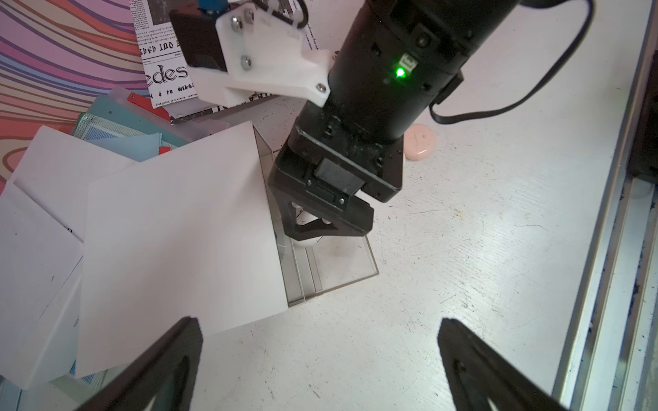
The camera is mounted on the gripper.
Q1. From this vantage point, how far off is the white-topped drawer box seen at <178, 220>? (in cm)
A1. The camera sees the white-topped drawer box seen at <178, 220> at a depth of 19.3 cm.

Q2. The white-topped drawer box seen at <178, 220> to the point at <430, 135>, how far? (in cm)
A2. The white-topped drawer box seen at <178, 220> and the point at <430, 135> sit about 31.0 cm from each other.

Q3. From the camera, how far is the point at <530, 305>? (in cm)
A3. The estimated depth of the point at <530, 305> from the camera is 26.2 cm.

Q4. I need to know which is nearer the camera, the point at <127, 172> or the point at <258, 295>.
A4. Looking at the point at <127, 172> and the point at <258, 295>, the camera sits closer to the point at <258, 295>.

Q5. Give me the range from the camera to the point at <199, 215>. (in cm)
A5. The point at <199, 215> appears at a camera distance of 19.1 cm.

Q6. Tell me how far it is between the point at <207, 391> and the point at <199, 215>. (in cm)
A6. A string stretched from the point at <207, 391> to the point at <199, 215> would measure 23.1 cm.

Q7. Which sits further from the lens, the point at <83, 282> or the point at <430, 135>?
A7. Comparing how far the point at <430, 135> and the point at <83, 282> are from the camera, the farther is the point at <430, 135>.

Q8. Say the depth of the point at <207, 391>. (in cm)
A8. From the viewpoint of this photo, the point at <207, 391> is 28.2 cm away.

